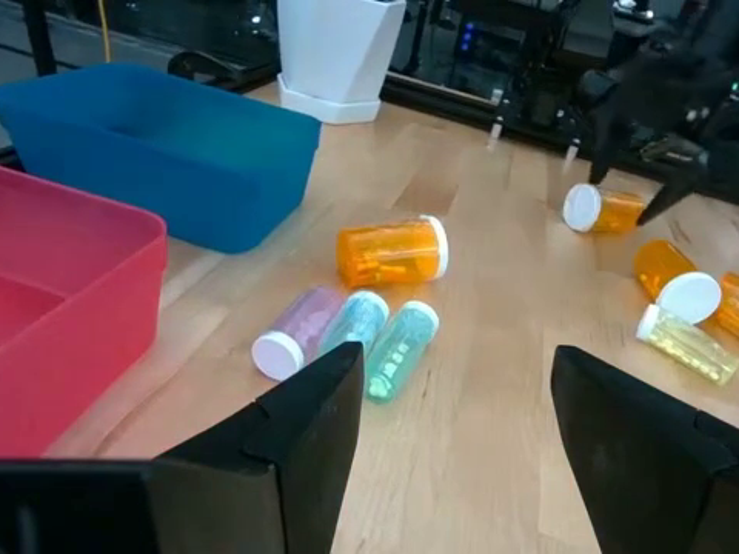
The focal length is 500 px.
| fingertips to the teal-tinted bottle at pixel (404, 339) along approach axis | 160 mm |
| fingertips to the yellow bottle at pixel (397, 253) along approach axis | 224 mm |
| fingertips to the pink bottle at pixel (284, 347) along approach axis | 130 mm |
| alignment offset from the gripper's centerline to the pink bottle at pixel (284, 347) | left: 76 mm, down: 62 mm |
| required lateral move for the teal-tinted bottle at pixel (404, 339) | left |
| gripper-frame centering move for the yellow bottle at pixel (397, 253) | left: 22 mm, down: 40 mm |
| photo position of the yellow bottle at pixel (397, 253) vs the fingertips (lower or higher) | higher |
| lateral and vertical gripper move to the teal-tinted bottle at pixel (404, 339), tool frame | left: 16 mm, down: 72 mm |
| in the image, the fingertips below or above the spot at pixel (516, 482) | above |
